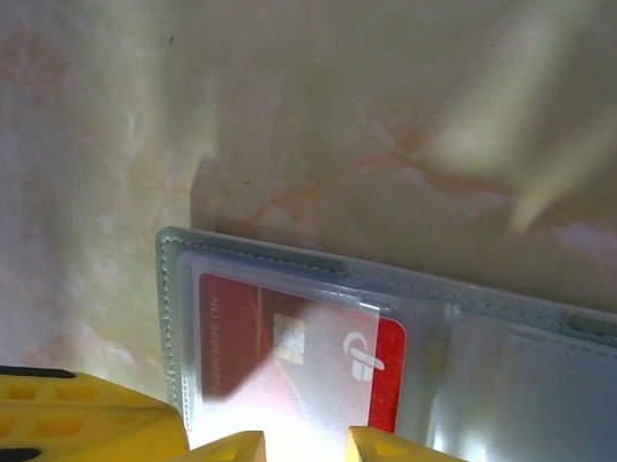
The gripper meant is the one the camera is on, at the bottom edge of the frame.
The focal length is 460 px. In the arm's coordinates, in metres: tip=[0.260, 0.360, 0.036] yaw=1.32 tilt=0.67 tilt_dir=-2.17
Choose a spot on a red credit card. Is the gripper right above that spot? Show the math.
Red credit card: pixel (316, 362)
Where the gripper would land: (334, 427)
Offset right in the image ≈ -0.005 m
Offset up in the image ≈ 0.014 m
Image right, in the arm's axes = (cos(yaw), sin(yaw)) = (cos(1.32), sin(1.32)) = (0.248, 0.969)
Image up, in the arm's axes = (-sin(yaw), cos(yaw)) = (-0.969, 0.248)
Move = offset right × image right + offset up × image up = -0.005 × (0.248, 0.969) + 0.014 × (-0.969, 0.248) = (-0.015, -0.001) m
New position = tip + move = (0.260, 0.360) + (-0.015, -0.001) = (0.245, 0.359) m
Distance to move = √((-0.015)² + (-0.001)²) = 0.015 m
Lined up (within 0.02 m)? 0.015 < 0.02, so yes
